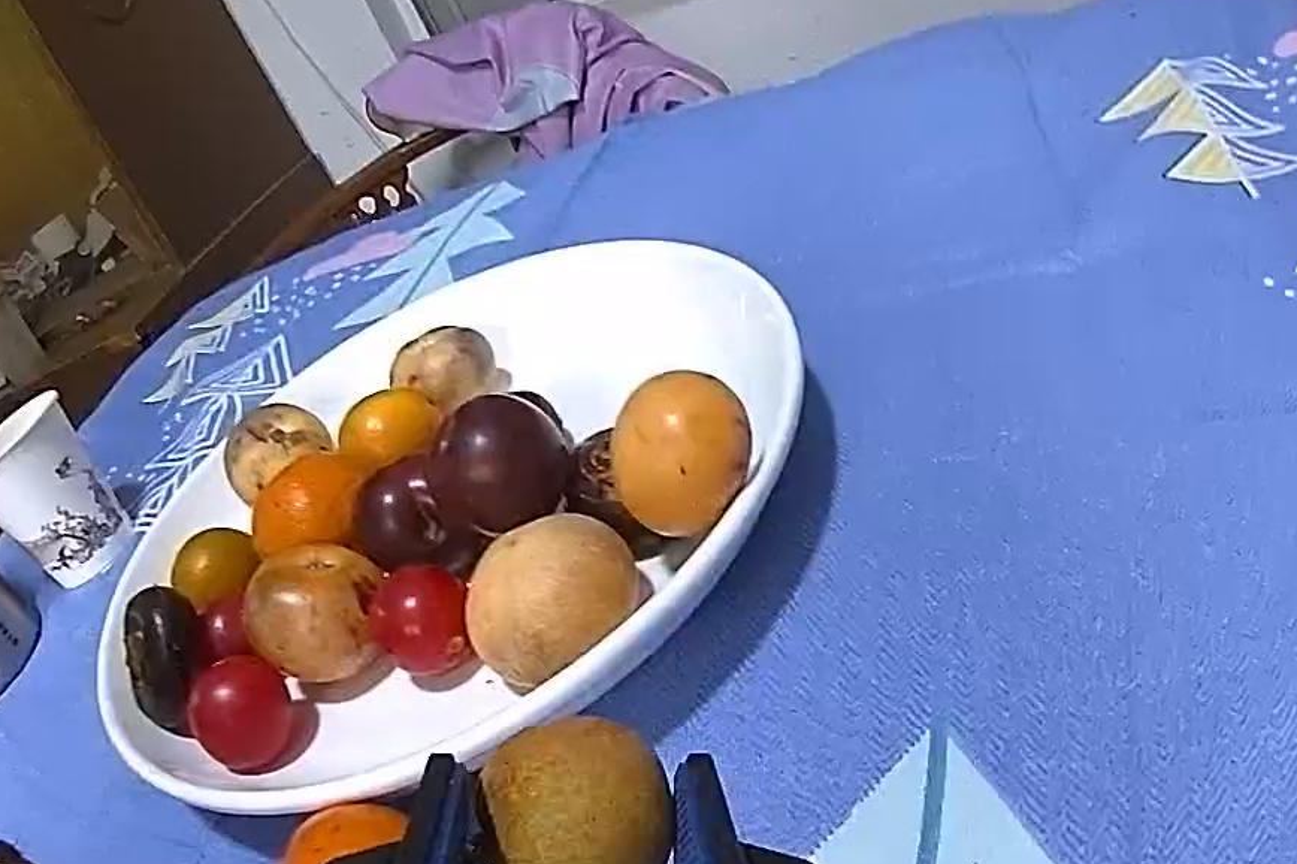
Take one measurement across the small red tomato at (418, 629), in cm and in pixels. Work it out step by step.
Real span ≈ 2.9 cm
Opposite edges: (416, 565), (421, 674)
Apparent span = √((421 - 416)² + (674 - 565)²) = 109 px
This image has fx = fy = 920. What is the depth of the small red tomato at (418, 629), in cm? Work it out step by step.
Distance from the camera = focal length × real span / apparent span = 920 × 2.9 / 109 = 24.5 cm
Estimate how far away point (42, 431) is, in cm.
38.8
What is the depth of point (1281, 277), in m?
0.230
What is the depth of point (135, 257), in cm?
128.7
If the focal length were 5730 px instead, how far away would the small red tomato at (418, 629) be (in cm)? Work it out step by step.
Distance from the camera = focal length × real span / apparent span = 5730 × 2.9 / 109 = 152.4 cm
